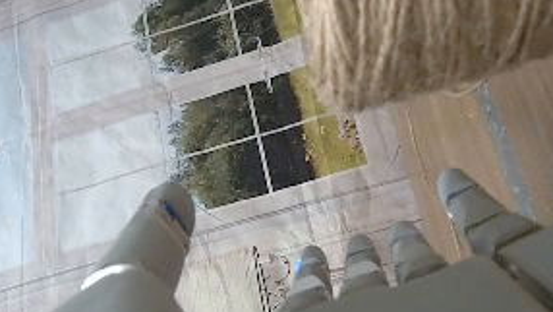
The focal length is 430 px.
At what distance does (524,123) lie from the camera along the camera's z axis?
9.19 inches

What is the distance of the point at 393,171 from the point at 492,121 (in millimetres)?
268

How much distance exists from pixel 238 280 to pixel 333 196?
14.9 centimetres

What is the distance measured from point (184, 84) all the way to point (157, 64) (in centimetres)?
5.4

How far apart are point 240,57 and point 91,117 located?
0.23 metres

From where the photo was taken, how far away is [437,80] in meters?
0.11

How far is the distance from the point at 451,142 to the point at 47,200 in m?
0.51

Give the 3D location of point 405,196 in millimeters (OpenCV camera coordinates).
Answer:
(155, 46, 523)

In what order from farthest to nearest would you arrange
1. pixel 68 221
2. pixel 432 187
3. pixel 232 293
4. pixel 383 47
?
pixel 68 221, pixel 232 293, pixel 432 187, pixel 383 47

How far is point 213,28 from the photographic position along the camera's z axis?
2.081 ft

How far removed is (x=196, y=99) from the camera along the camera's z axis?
0.60 metres

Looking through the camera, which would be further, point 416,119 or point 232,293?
point 232,293

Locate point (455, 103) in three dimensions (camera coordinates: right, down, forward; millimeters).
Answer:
(132, -35, 326)

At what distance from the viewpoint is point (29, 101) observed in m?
0.64

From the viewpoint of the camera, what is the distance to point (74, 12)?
68.3cm

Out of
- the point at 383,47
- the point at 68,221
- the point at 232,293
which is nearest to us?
the point at 383,47

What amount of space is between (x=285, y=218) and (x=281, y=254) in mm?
42

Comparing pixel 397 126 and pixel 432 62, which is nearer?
pixel 432 62

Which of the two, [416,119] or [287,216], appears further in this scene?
[287,216]

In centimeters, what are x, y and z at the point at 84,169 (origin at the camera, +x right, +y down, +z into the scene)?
(-26.6, 1.8, 58.7)

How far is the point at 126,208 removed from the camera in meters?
0.56

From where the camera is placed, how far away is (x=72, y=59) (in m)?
0.65

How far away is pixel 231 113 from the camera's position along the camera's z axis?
586mm
